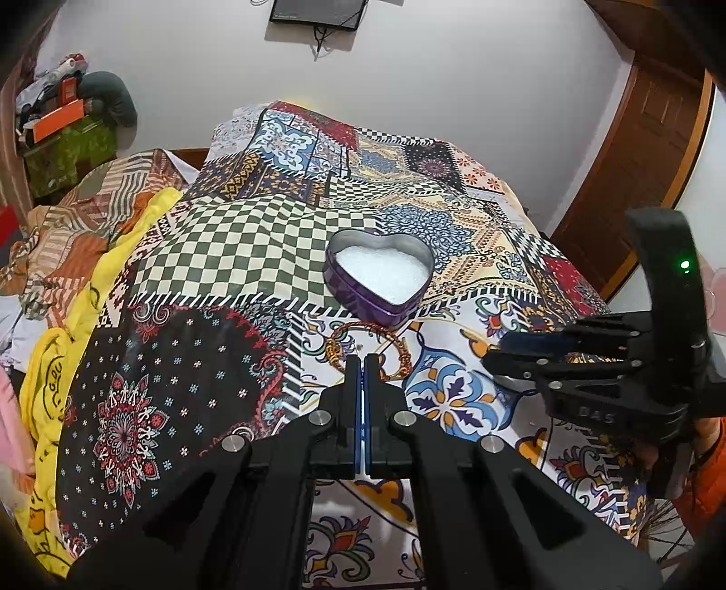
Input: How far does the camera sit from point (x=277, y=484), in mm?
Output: Approx. 51 mm
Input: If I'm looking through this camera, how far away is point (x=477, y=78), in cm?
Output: Approx. 109.3 cm
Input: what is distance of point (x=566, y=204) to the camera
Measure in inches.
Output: Approx. 68.9 in
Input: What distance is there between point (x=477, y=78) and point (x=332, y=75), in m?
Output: Approx. 0.784 m
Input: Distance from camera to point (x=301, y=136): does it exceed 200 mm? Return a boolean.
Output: True
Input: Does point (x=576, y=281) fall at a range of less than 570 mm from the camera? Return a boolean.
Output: True
